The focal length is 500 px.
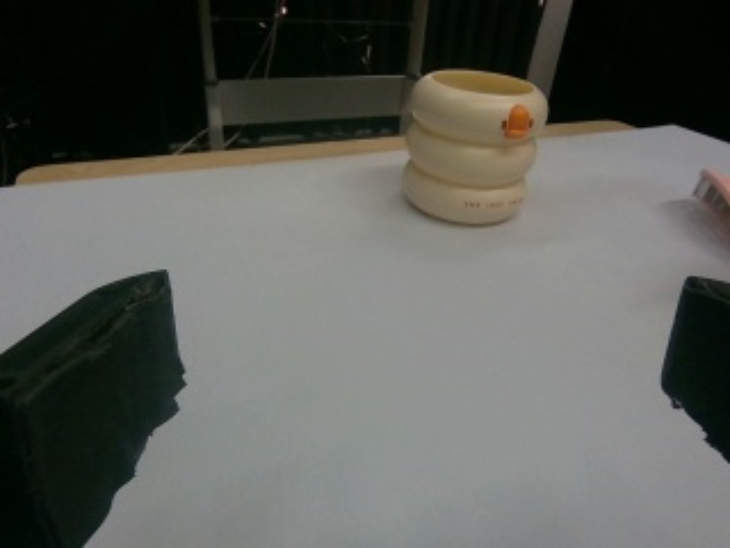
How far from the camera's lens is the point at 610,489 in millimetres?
199

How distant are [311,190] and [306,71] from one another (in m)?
1.69

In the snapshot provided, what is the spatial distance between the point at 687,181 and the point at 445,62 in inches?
66.60

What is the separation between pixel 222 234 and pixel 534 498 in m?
0.26

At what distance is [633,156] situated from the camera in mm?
563

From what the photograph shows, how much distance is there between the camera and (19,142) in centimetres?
145.1

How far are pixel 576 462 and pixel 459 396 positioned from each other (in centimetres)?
5.7

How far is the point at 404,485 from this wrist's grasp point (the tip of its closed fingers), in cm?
11.2

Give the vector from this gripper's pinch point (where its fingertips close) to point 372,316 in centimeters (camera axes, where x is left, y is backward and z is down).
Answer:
(0.7, -17.2, 1.7)

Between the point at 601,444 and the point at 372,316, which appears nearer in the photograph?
the point at 601,444

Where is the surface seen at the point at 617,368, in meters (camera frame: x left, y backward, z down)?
(-0.134, -0.260, 0.050)

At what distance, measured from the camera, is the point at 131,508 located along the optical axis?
0.18 m

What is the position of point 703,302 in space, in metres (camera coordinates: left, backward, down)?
(-0.057, -0.082, 0.005)

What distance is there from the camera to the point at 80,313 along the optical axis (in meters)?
0.07

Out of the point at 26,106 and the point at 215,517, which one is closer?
the point at 215,517

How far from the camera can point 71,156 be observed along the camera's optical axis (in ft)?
6.22

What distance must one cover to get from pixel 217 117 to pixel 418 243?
4.999 ft

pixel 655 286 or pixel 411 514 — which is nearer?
pixel 411 514

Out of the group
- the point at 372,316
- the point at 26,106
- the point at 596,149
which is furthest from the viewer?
the point at 26,106

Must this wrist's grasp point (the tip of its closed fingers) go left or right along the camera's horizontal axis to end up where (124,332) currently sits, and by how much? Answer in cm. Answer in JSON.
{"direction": "left", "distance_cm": 4.6}

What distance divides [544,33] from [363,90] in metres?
0.85

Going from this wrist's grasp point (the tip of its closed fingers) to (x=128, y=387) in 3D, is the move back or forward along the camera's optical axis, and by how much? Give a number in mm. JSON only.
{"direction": "back", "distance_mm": 41}

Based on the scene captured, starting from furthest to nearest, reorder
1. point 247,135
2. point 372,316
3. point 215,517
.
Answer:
point 247,135 > point 372,316 > point 215,517

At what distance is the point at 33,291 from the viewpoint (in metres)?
0.28

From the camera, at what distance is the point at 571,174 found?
499 millimetres

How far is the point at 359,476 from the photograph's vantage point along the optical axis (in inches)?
7.79

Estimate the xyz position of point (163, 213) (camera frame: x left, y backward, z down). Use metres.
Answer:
(0.151, -0.373, -0.045)
